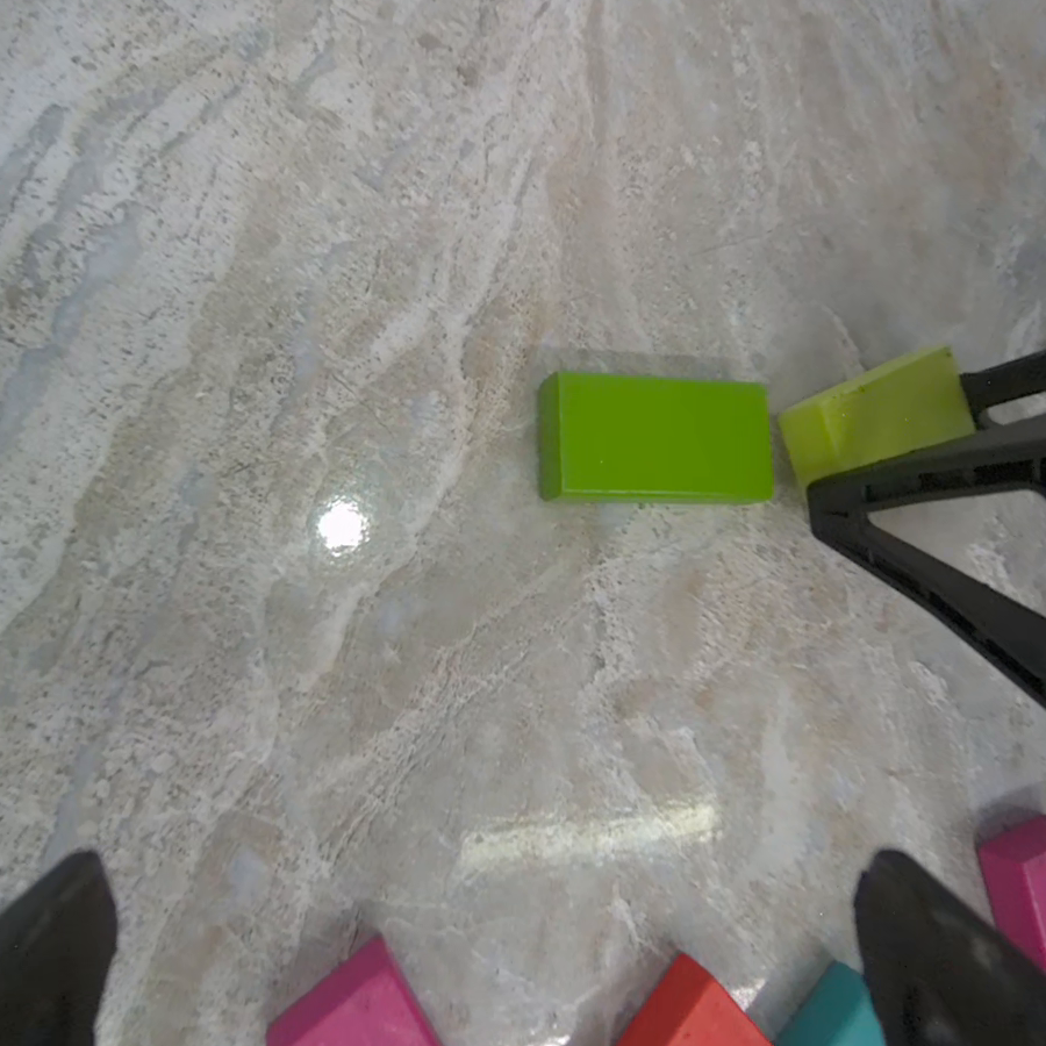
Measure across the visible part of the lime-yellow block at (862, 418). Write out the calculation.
True size ≈ 5.2 cm
Edges: (785, 444), (961, 387)
Size in pixels = √((961 − 785)² + (444 − 387)²) = 185 px
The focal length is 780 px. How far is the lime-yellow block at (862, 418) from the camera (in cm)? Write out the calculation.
Depth = focal length × true size ÷ size in pixels = 780 × 5.2 ÷ 185 = 21.9 cm
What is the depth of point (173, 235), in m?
0.188
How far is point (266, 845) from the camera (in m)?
0.172
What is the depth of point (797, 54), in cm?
25.1
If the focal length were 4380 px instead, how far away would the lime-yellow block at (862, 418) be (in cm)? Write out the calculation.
Depth = focal length × true size ÷ size in pixels = 4380 × 5.2 ÷ 185 = 123.1 cm
